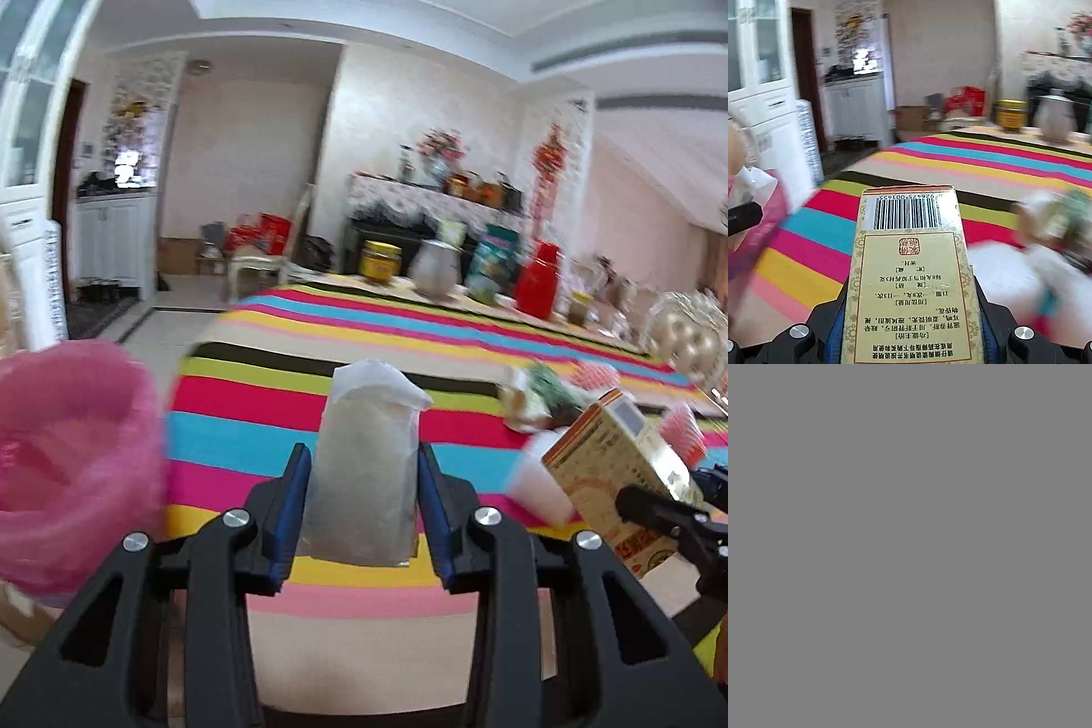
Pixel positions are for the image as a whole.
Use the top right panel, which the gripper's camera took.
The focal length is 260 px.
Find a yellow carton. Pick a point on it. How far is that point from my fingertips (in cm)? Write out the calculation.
Where the fingertips would meet: at (913, 290), depth ≈ 12.9 cm
Yellow carton: at (910, 278), depth ≈ 10.2 cm
Forward = object depth − fingertip depth = 10.2 − 12.9 = -2.7 cm
Right of the fingertips ≈ -0.2 cm
Down from the fingertips ≈ -1.3 cm
Total distance = √(forward² + right² + down²) = √((-2.7)² + (-0.2)² + (-1.3)²) = 3.0 cm
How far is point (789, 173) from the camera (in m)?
1.892
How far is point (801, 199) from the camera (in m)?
2.076
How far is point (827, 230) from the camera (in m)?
0.361
